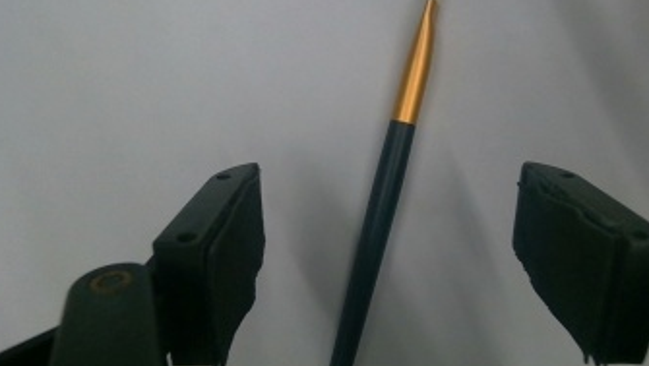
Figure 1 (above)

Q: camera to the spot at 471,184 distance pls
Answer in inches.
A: 4.8 inches
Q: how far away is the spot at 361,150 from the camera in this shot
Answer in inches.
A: 4.9 inches
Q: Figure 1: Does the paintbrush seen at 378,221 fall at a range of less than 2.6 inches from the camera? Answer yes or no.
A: No
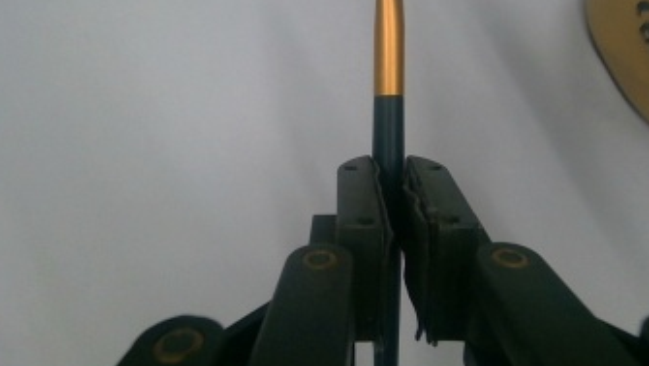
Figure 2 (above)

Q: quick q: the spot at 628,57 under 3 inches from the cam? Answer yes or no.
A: No
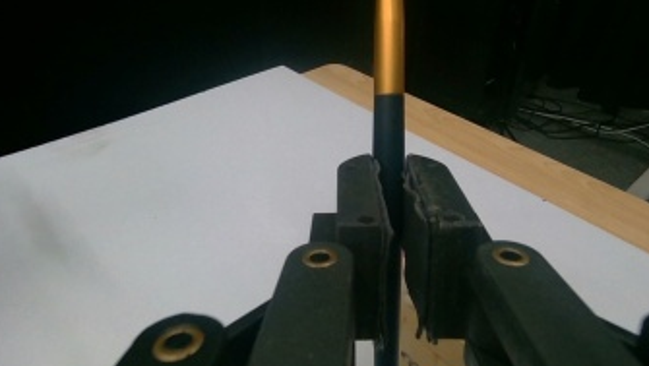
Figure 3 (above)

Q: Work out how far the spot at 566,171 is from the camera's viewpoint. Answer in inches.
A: 17.0 inches
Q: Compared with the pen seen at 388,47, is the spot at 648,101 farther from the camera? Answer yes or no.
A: Yes
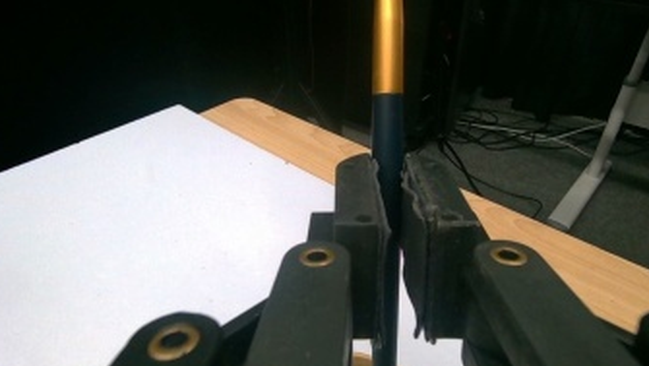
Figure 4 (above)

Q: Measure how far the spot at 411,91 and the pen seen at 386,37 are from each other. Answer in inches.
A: 61.0 inches
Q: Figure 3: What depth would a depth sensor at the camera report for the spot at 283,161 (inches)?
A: 16.9 inches
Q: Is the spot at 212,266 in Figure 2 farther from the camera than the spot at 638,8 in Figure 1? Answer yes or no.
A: Yes
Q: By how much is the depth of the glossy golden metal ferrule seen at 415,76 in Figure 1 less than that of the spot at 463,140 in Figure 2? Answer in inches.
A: 1.5 inches
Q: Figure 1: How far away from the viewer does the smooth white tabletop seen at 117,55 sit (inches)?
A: 5.1 inches
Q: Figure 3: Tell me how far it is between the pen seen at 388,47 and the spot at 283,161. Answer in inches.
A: 13.6 inches
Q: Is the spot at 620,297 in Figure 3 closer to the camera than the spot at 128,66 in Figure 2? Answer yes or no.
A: No
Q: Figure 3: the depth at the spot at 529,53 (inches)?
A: 57.9 inches
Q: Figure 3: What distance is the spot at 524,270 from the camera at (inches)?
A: 2.5 inches
